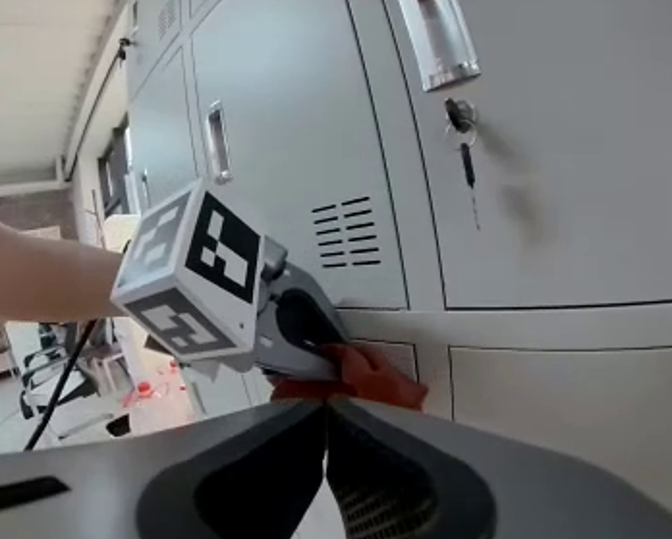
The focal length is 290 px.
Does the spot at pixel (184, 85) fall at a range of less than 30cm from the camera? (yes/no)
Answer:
no
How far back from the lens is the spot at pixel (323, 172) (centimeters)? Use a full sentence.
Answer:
The spot at pixel (323, 172) is at a depth of 26.2cm.
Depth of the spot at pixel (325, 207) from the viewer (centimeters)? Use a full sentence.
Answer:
The spot at pixel (325, 207) is at a depth of 27.1cm.
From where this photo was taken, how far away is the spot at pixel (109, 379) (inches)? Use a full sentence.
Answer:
The distance from the camera to the spot at pixel (109, 379) is 79.9in.
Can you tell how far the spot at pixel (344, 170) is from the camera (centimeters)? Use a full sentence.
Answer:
From the viewpoint of this photo, the spot at pixel (344, 170) is 24.9cm away.
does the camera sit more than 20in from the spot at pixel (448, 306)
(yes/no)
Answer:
no
